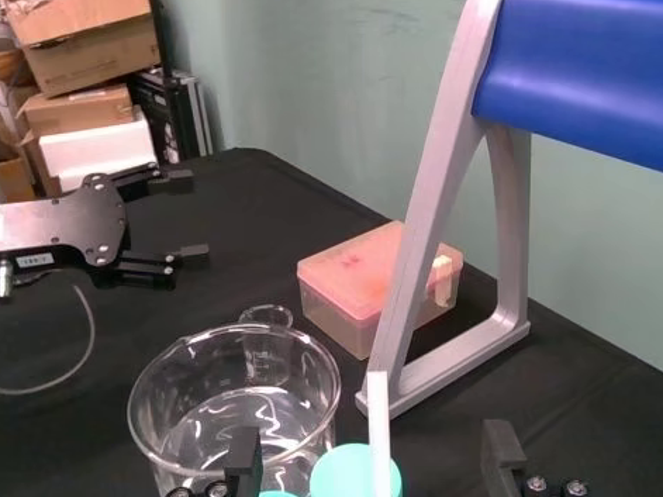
Of the two, the surface at (x=82, y=424) and the surface at (x=247, y=410), the farther is the surface at (x=82, y=424).
From the look of it, the surface at (x=66, y=245) is 0.361 metres from the camera.
The distance between the lens and the surface at (x=96, y=26) is 1.580 metres.
Depth comparison of the surface at (x=584, y=461) and the surface at (x=348, y=102): the farther is the surface at (x=348, y=102).
The distance from the camera to the surface at (x=68, y=307) is 0.511 metres.
